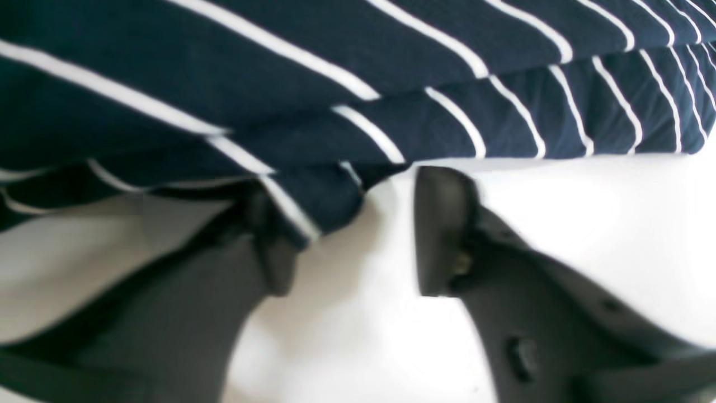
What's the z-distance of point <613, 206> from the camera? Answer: 165mm
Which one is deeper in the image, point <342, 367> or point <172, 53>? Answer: point <342, 367>
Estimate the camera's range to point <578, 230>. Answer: 157mm
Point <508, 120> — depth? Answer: 115mm
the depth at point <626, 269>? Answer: 161mm
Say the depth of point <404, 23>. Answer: 84mm
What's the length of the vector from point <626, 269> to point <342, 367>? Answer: 158mm
